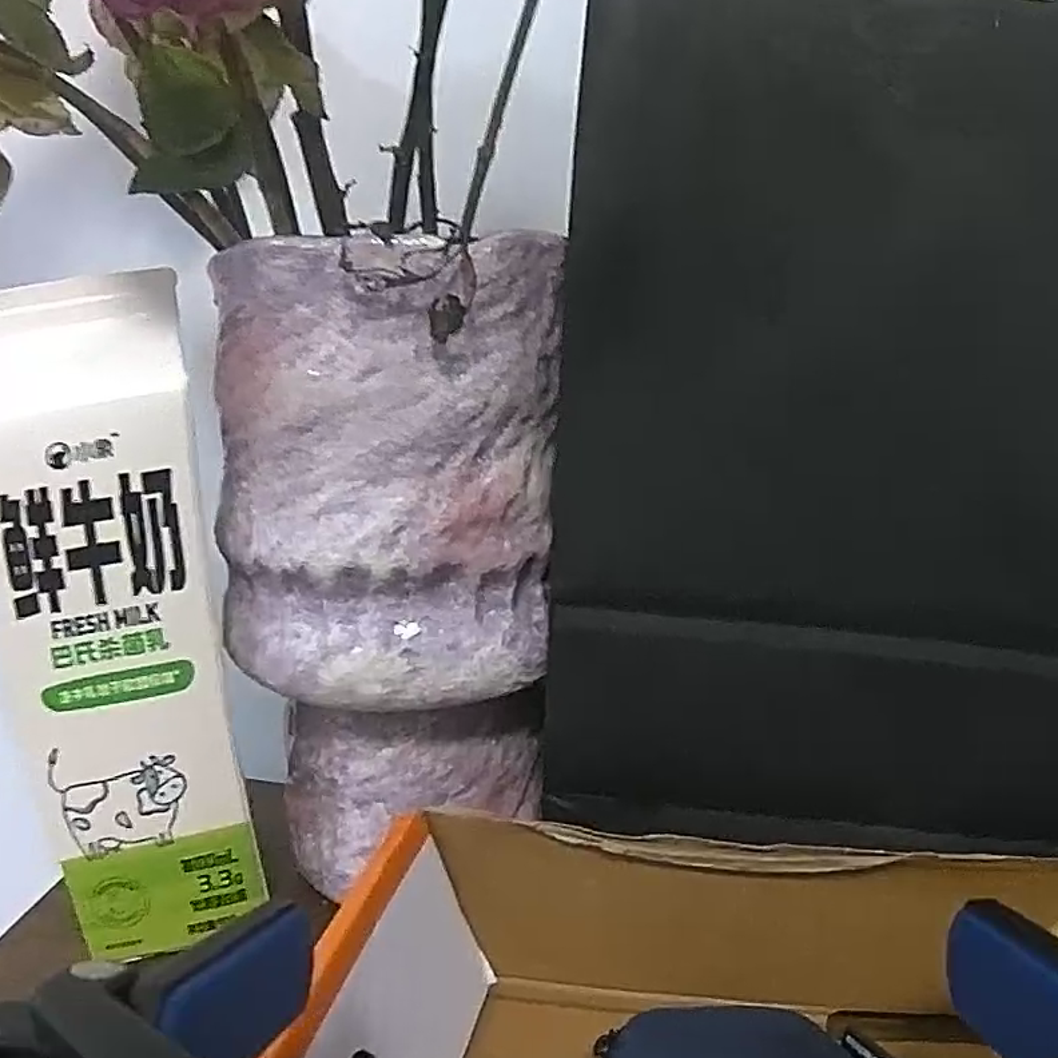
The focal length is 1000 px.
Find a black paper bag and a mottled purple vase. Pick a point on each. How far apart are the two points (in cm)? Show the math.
Black paper bag: at (983, 338), depth ≈ 25.3 cm
Mottled purple vase: at (382, 524), depth ≈ 28.3 cm
Difference across the image ≈ 17.6 cm
Depth difference = 28.3 − 25.3 = 3.0 cm
Total distance = √(difference across the image² + depth difference²) = √(17.6² + 3.0²) = 17.9 cm
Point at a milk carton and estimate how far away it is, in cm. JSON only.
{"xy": [78, 422], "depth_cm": 25.5}
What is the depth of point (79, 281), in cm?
27.0
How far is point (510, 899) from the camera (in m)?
0.30
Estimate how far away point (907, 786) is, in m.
0.30
